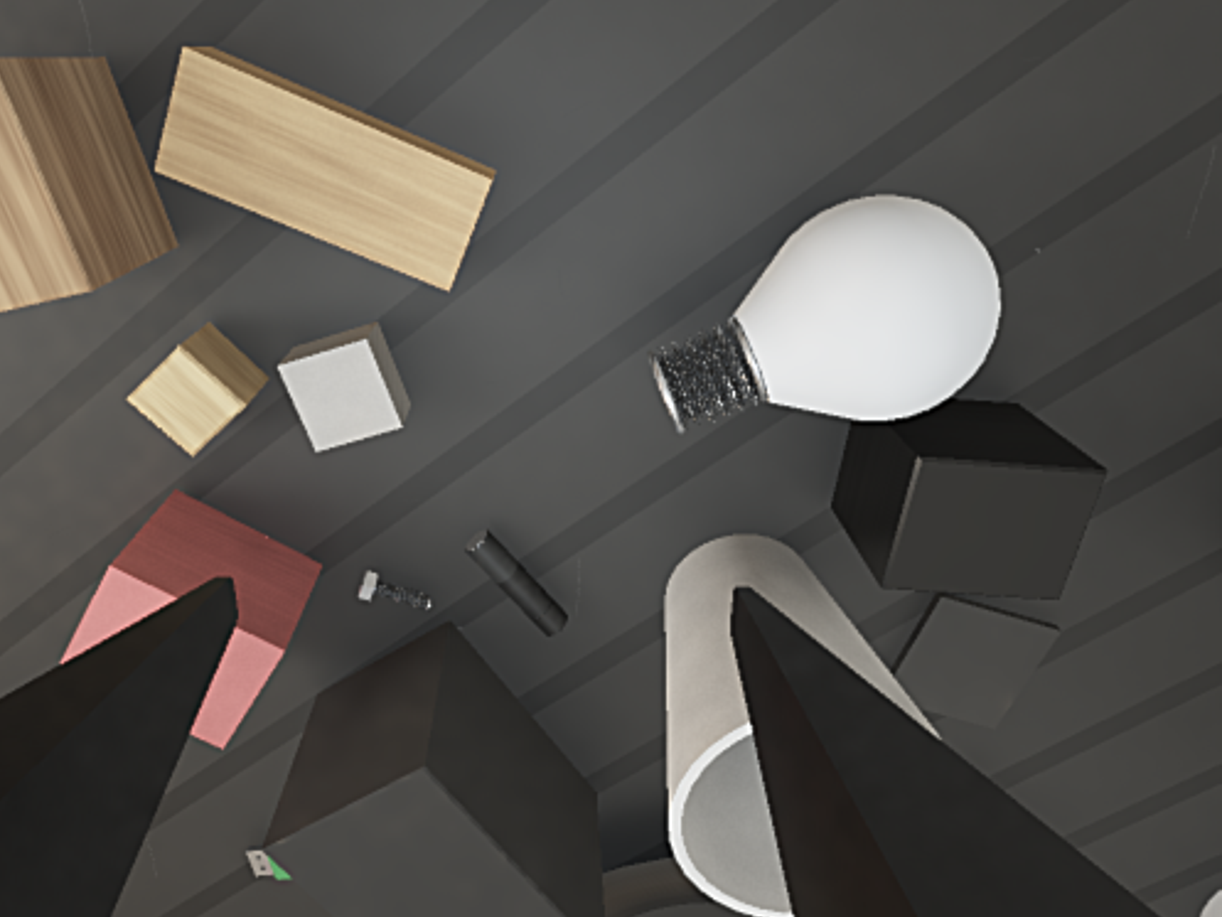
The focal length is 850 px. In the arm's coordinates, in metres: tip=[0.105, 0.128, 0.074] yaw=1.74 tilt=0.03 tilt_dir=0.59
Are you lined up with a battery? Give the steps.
Battery: pixel (517, 583)
Going straight down, the gripper lands at: (516, 315)
Offset right in the image ≈ 0.001 m
Offset up in the image ≈ -0.091 m
Image right, in the arm's axes = (cos(yaw), sin(yaw)) = (cos(1.74), sin(1.74)) = (-0.168, 0.986)
Image up, in the arm's axes = (-sin(yaw), cos(yaw)) = (-0.986, -0.168)
Move = offset right * image right + offset up * image up = 0.001 * (-0.168, 0.986) + (-0.091) * (-0.986, -0.168) = (0.090, 0.016) m
Goal = tip + move = (0.105, 0.128) + (0.090, 0.016) = (0.195, 0.144) m
Length of the move = sqrt(0.090^2 + 0.016^2) = 0.091 m
Lined up (within 0.02 m)? 0.091 >= 0.02, so no
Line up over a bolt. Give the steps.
Bolt: pixel (392, 591)
Going straight down, the gripper lands at: (516, 315)
Offset right in the image ≈ -0.043 m
Offset up in the image ≈ -0.097 m
Image right, in the arm's axes = (cos(yaw), sin(yaw)) = (cos(1.74), sin(1.74)) = (-0.168, 0.986)
Image up, in the arm's axes = (-sin(yaw), cos(yaw)) = (-0.986, -0.168)
Move = offset right * image right + offset up * image up = -0.043 * (-0.168, 0.986) + (-0.097) * (-0.986, -0.168) = (0.103, -0.026) m
Goal = tip + move = (0.105, 0.128) + (0.103, -0.026) = (0.208, 0.102) m
Length of the move = sqrt(0.103^2 + (-0.026)^2) = 0.106 m
Lined up already (within 0.02 m)? 0.106 >= 0.02, so no
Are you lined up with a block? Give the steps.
Block: pixel (345, 387)
Going straight down, the gripper lands at: (516, 315)
Offset right in the image ≈ -0.050 m
Offset up in the image ≈ -0.018 m
Image right, in the arm's axes = (cos(yaw), sin(yaw)) = (cos(1.74), sin(1.74)) = (-0.168, 0.986)
Image up, in the arm's axes = (-sin(yaw), cos(yaw)) = (-0.986, -0.168)
Move = offset right * image right + offset up * image up = -0.050 * (-0.168, 0.986) + (-0.018) * (-0.986, -0.168) = (0.026, -0.046) m
Goal = tip + move = (0.105, 0.128) + (0.026, -0.046) = (0.131, 0.082) m
Length of the move = sqrt(0.026^2 + (-0.046)^2) = 0.053 m
Lined up (within 0.02 m)? 0.053 >= 0.02, so no
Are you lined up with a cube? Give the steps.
Cube: pixel (197, 389)
Going straight down, the gripper lands at: (516, 315)
Offset right in the image ≈ -0.091 m
Offset up in the image ≈ -0.016 m
Image right, in the arm's axes = (cos(yaw), sin(yaw)) = (cos(1.74), sin(1.74)) = (-0.168, 0.986)
Image up, in the arm's axes = (-sin(yaw), cos(yaw)) = (-0.986, -0.168)
Move = offset right * image right + offset up * image up = -0.091 * (-0.168, 0.986) + (-0.016) * (-0.986, -0.168) = (0.031, -0.087) m
Goal = tip + move = (0.105, 0.128) + (0.031, -0.087) = (0.136, 0.041) m
Length of the move = sqrt(0.031^2 + (-0.087)^2) = 0.092 m
Lined up (within 0.02 m)? 0.092 >= 0.02, so no
